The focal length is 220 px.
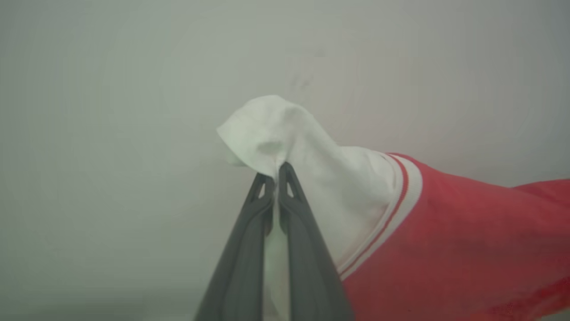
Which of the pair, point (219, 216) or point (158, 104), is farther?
point (219, 216)

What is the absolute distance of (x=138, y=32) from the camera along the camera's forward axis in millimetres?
209

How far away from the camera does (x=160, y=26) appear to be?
8.17 inches

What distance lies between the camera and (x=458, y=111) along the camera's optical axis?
10.10 inches

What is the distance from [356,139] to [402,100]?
2.65 inches

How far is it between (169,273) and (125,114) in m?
0.245

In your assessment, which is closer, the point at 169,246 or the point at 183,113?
the point at 183,113

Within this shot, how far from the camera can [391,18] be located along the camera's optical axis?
214mm

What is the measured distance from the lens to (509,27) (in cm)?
22.0

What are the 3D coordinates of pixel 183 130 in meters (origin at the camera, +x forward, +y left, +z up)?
(0.251, 0.115, 0.026)

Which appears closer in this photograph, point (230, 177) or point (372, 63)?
point (372, 63)

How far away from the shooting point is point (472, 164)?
28.8 centimetres

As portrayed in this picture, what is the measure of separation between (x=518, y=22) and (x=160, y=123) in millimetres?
415

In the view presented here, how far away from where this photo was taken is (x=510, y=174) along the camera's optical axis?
0.979ft

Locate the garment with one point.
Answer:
(445, 232)

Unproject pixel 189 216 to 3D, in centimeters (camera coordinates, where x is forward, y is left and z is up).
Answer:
(29.8, 12.9, -8.6)

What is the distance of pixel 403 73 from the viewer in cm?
23.6

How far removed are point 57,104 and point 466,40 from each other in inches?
17.95
